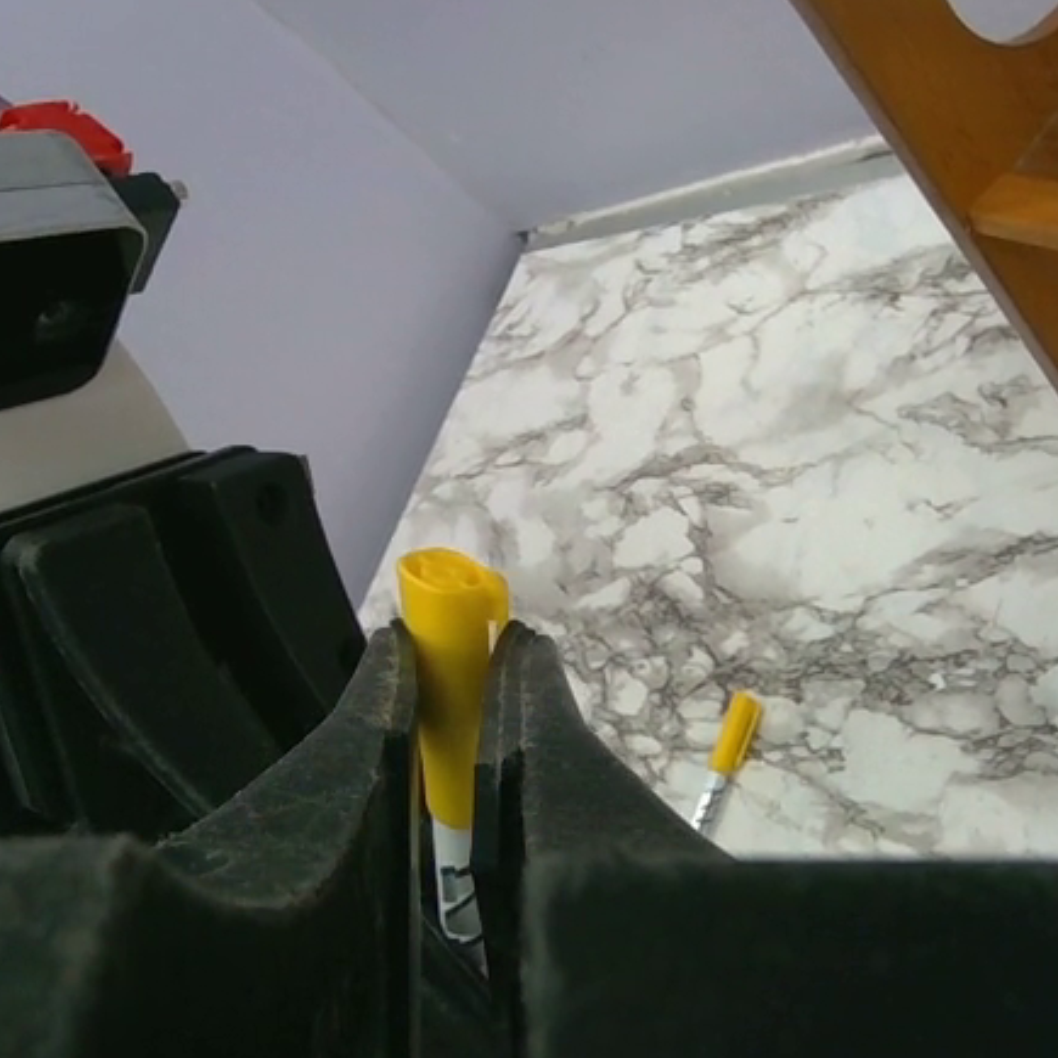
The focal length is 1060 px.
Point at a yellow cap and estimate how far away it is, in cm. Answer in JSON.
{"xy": [740, 718], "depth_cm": 51.3}
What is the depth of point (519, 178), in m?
0.868
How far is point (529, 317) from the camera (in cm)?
83.6
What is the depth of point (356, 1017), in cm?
5.4
